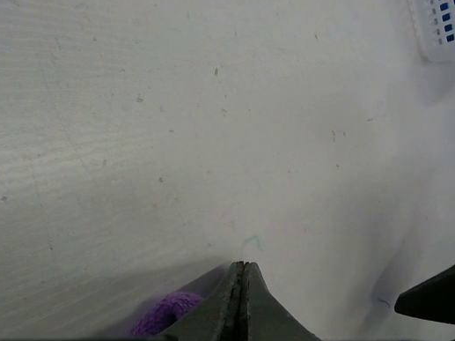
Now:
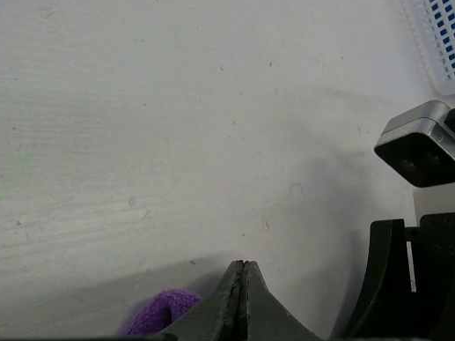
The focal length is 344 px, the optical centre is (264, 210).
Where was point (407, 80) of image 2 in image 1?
[393, 49]
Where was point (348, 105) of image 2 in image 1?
[322, 104]
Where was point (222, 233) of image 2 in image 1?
out of view
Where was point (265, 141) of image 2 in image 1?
[209, 191]
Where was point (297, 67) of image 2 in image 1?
[256, 66]
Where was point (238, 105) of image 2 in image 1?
[168, 149]
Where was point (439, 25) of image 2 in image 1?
out of view
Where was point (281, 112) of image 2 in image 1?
[232, 141]
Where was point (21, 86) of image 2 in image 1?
out of view
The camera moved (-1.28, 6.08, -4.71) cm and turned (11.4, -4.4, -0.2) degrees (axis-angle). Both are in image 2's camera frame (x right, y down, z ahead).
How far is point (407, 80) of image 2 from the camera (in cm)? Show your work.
Match in image 1: (393, 49)
Lens distortion: small
Corrected for the turn = (393, 49) rotated by (-11.4, 4.4, 0.2) degrees = (414, 123)
Shift in y = 123 - 80 = 43 px
Pixels from centre = 123 - 210 = -87 px
Depth = (focal length * move down - pixels from centre * move ahead) / shift = (344 * 6.08 - (-87) * (-4.71)) / 43 = (2091.52 - 409.77) / 43 = 1681.75 / 43 = 39.1 cm
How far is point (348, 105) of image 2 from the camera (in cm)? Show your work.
Match in image 1: (322, 104)
Lens distortion: small
Corrected for the turn = (322, 104) rotated by (-11.4, 4.4, 0.2) degrees = (347, 175)
Shift in y = 175 - 105 = 70 px
Pixels from centre = 175 - 210 = -35 px
Depth = (focal length * move down - pixels from centre * move ahead) / shift = (344 * 6.08 - (-35) * (-4.71)) / 70 = (2091.52 - 164.85) / 70 = 1926.67 / 70 = 27.5 cm
